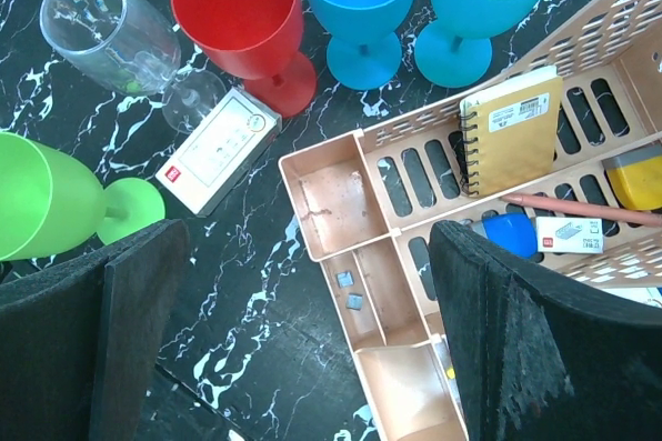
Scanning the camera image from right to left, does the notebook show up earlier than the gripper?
yes
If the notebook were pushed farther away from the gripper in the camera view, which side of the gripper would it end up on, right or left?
right
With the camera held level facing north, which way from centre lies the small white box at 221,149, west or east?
west
